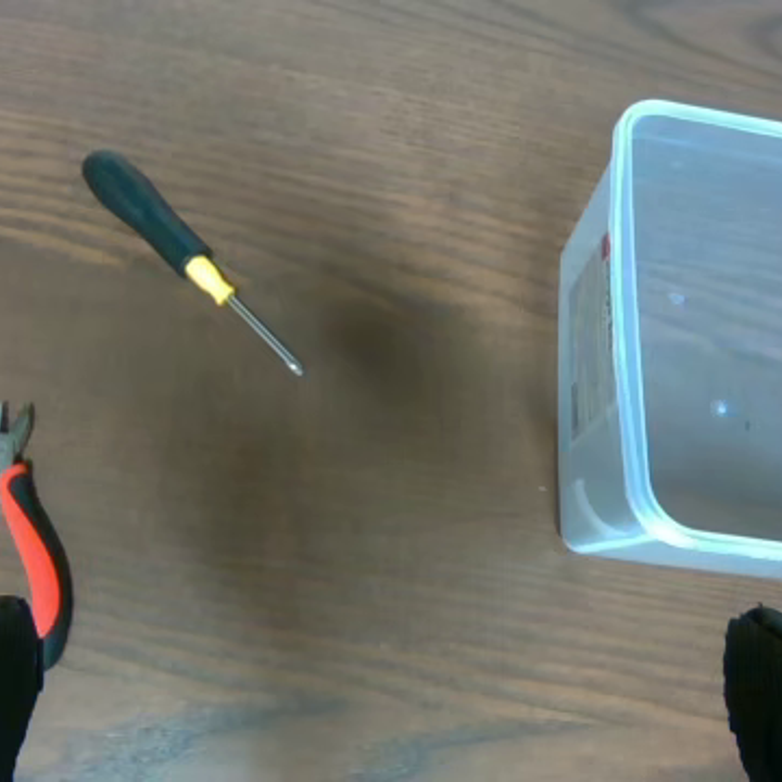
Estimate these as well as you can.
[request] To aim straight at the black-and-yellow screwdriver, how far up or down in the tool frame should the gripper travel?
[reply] Up 13 millimetres.
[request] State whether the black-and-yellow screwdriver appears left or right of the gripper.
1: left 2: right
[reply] 1
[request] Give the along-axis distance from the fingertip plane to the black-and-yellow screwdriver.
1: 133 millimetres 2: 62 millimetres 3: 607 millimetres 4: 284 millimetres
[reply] 4
